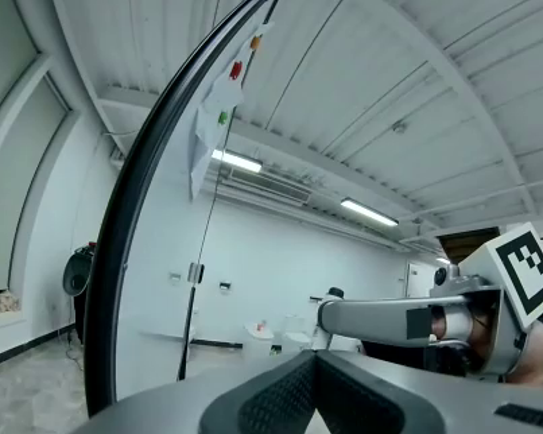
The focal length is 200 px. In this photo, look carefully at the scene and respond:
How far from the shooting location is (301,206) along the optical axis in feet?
13.26

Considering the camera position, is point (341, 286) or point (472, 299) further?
point (341, 286)

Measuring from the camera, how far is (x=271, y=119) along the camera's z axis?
2228mm

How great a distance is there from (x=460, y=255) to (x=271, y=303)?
163.55 inches

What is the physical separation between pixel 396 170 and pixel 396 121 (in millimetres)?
863

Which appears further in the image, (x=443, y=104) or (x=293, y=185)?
(x=293, y=185)

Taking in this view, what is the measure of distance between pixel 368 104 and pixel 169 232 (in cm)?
205.7

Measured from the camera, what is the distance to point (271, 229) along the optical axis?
3.83 meters

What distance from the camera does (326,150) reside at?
2462 millimetres

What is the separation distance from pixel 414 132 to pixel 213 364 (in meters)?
3.76

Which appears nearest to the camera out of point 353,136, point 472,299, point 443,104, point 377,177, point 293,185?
point 472,299

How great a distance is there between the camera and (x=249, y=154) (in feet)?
9.69

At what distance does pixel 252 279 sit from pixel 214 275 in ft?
2.14

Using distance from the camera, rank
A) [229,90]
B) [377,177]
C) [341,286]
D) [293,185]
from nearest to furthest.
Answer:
[229,90], [377,177], [293,185], [341,286]

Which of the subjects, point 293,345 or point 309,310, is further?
point 309,310

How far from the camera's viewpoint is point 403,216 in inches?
124.83

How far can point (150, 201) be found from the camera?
0.474ft

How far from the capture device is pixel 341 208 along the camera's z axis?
397.4 cm

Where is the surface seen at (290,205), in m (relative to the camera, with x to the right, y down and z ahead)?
(0.336, -0.213, 3.714)

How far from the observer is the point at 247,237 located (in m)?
3.68

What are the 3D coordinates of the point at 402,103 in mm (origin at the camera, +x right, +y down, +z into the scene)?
(1108, -1082, 1518)

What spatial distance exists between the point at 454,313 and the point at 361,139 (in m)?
2.40

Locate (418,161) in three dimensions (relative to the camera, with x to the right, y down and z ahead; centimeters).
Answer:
(174.7, -76.0, 209.1)
